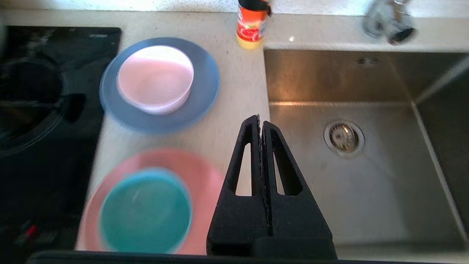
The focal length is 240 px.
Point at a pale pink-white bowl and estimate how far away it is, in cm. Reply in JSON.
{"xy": [155, 74], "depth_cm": 39.3}
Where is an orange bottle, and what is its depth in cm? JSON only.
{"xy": [253, 12], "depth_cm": 39.0}
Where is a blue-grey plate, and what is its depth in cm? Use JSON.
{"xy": [144, 122], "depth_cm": 36.0}
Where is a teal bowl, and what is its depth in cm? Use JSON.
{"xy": [145, 217], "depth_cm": 31.7}
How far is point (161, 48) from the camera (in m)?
0.387
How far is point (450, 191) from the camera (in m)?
0.600
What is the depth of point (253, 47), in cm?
46.9
